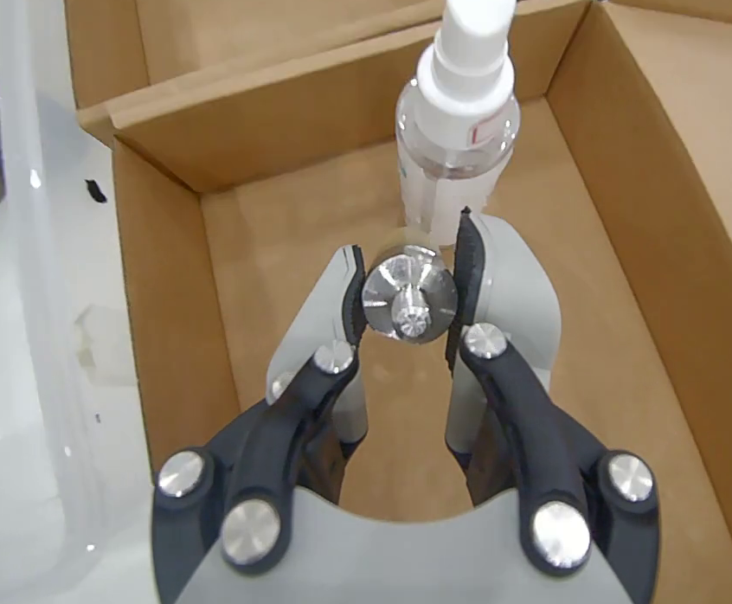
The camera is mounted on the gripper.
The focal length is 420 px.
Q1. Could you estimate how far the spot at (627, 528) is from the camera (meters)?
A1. 0.062 m.

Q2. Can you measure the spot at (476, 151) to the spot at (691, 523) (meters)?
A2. 0.204 m.

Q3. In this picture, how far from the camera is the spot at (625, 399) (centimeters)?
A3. 19.2 cm.

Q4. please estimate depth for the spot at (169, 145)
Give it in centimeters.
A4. 18.9 cm.

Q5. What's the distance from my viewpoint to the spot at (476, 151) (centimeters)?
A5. 11.6 cm.

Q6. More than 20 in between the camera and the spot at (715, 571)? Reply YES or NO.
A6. NO.

